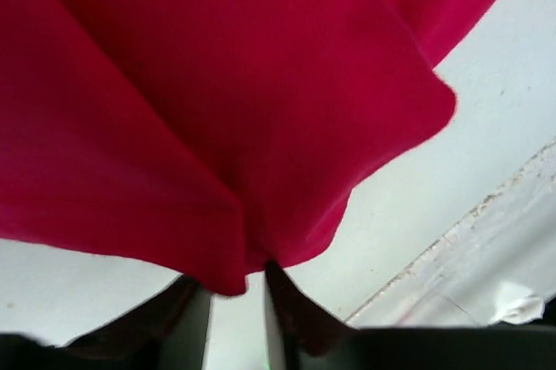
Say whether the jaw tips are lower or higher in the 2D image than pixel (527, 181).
Lower.
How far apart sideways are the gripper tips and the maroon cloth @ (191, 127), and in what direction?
Left 1.2 centimetres.
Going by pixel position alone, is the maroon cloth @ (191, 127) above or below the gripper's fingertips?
Above.
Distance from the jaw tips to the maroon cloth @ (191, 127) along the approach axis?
1.2 centimetres.
